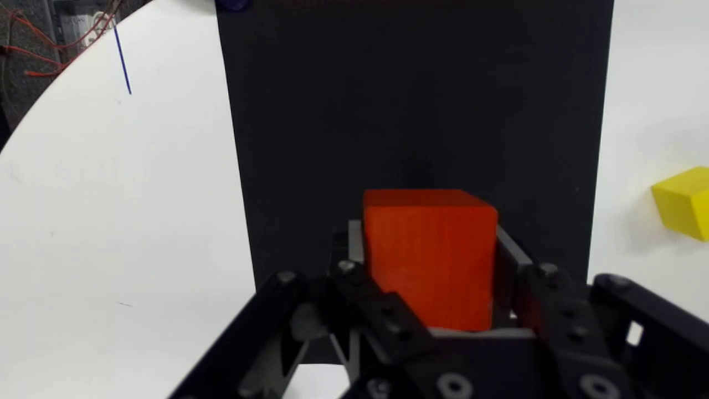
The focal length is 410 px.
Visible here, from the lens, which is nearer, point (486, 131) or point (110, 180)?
point (486, 131)

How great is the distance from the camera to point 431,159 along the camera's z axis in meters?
0.414

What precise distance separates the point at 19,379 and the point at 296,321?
1.942 ft

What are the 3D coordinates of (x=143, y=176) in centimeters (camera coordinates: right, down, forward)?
(-22.7, -2.6, 43.3)

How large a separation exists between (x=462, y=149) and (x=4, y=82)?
4.550 ft

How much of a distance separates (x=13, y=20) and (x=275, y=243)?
48.26 inches

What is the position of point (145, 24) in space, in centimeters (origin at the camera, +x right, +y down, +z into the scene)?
(-20.5, -17.1, 39.5)

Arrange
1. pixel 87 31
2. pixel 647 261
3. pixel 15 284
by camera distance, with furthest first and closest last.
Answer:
pixel 87 31 → pixel 15 284 → pixel 647 261

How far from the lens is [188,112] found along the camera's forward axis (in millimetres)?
414

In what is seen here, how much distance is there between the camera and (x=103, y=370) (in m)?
0.498

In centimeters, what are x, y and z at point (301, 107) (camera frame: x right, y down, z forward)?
(-5.5, -9.3, 40.7)

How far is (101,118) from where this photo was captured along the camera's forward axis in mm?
420

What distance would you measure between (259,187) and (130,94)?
0.158 metres

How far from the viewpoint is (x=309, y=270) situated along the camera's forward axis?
17.75 inches

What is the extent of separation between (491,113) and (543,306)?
331 millimetres

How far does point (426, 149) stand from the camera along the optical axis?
412 millimetres

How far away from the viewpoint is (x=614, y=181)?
41.3 centimetres

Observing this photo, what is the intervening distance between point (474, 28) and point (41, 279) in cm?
54.7

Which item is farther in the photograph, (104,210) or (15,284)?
(15,284)

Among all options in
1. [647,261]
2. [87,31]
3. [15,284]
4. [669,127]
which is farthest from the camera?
[87,31]

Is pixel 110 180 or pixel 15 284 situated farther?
pixel 15 284

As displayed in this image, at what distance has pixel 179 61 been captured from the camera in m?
0.402

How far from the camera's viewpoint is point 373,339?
0.093 m
